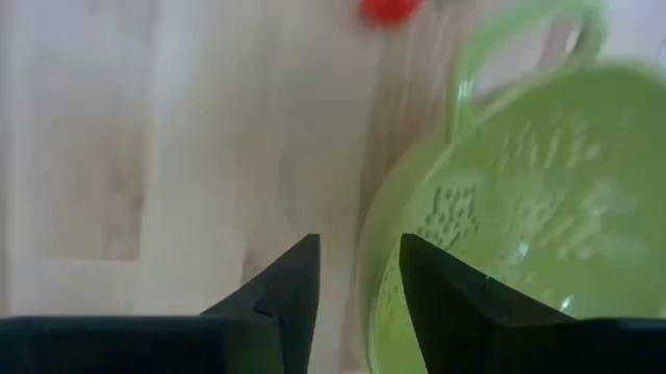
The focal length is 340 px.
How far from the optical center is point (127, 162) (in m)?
0.128

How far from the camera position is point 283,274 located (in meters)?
0.074

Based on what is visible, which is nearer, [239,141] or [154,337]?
[154,337]

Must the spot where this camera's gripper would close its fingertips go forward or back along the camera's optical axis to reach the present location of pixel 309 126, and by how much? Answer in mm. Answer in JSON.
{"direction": "forward", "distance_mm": 36}

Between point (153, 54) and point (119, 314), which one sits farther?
point (119, 314)

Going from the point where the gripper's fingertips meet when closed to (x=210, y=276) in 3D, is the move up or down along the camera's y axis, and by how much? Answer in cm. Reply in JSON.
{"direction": "down", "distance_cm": 2.0}

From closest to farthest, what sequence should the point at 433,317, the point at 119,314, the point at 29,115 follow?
the point at 433,317 → the point at 29,115 → the point at 119,314

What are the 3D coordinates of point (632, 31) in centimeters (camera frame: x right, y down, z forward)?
(16.8, -9.0, 18.8)

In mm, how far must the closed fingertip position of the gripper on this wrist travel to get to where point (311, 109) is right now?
67

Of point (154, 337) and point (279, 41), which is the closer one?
point (154, 337)

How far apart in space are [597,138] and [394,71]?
96 millimetres

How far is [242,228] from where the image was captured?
0.149 meters

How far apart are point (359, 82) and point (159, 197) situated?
96mm

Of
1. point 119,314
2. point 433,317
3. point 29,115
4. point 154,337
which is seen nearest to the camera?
point 154,337

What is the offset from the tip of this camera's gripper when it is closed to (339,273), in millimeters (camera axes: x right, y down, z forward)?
(-8, 24, 63)

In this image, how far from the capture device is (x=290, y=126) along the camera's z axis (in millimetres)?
143

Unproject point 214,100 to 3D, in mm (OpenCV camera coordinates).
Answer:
(-47, -35, 131)

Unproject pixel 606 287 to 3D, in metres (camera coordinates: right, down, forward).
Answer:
(0.136, 0.049, 0.167)

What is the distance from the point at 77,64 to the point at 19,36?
0.016 meters

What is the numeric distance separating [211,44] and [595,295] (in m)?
0.212

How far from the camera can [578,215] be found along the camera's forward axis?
16.3 centimetres

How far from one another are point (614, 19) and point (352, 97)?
15.8 centimetres

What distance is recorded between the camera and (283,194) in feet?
0.495

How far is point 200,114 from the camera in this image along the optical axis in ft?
0.430

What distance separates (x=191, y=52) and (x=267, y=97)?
0.032 m

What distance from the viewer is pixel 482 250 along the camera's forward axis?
166mm

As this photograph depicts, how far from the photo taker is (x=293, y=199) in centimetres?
15.3
